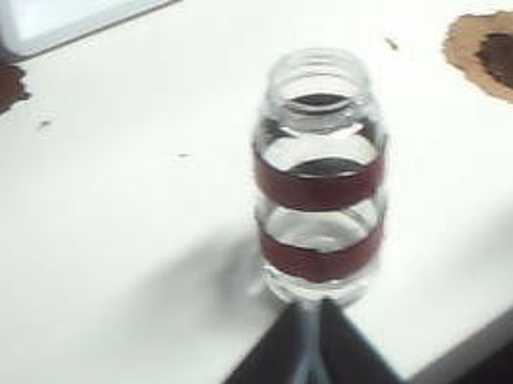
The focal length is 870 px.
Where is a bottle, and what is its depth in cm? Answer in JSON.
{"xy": [319, 137], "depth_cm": 38.2}
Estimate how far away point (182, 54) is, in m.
0.629
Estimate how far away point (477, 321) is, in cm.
44.3
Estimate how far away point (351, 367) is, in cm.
8.6
